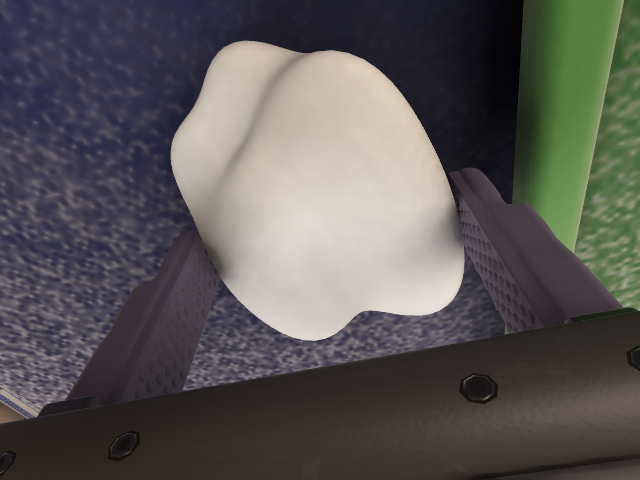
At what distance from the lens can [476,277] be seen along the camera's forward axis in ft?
0.669

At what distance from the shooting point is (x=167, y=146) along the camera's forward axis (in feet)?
0.496

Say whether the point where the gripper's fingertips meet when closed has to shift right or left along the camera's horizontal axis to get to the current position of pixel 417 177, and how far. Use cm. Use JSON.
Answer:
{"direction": "right", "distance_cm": 2.3}

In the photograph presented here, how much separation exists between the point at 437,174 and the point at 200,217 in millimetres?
73

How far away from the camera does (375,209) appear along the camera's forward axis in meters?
0.122

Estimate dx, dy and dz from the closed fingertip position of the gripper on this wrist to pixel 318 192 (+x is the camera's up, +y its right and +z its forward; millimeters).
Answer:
(8, -3, -35)

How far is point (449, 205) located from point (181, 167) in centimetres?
7.9

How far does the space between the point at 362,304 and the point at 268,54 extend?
0.311ft

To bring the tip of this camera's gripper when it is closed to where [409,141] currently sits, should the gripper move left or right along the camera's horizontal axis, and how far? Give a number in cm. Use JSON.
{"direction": "right", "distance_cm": 1.9}

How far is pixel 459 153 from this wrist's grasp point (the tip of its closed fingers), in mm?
55

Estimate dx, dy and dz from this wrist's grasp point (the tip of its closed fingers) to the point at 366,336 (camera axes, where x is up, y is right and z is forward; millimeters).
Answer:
(-56, 22, 79)

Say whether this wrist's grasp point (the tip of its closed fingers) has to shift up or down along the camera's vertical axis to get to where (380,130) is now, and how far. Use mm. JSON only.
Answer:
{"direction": "up", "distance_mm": 21}

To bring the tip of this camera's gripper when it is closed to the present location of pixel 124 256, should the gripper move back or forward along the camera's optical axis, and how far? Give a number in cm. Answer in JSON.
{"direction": "forward", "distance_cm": 3.2}

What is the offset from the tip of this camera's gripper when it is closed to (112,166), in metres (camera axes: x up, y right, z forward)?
(0.021, -0.076, 0.003)

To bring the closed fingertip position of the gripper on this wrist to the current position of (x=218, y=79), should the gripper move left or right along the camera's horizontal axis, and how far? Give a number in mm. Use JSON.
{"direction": "left", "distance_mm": 28}

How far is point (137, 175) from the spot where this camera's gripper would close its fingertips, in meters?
0.071

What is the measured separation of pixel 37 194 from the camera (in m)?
0.162

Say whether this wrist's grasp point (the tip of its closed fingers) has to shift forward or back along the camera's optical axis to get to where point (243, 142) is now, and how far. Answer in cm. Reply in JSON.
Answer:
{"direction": "back", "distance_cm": 3.9}

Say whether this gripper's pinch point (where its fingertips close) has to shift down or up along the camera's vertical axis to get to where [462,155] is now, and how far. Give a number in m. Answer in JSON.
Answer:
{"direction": "up", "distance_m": 0.026}

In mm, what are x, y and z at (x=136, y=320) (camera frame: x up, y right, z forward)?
(-21, -47, 113)
